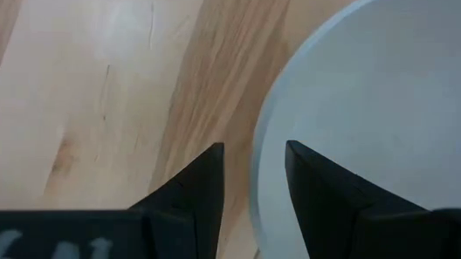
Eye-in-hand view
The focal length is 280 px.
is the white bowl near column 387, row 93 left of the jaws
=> No
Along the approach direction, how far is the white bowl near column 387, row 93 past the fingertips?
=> About 6.0 cm
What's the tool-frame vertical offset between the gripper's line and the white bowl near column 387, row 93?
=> Up: 0.6 cm
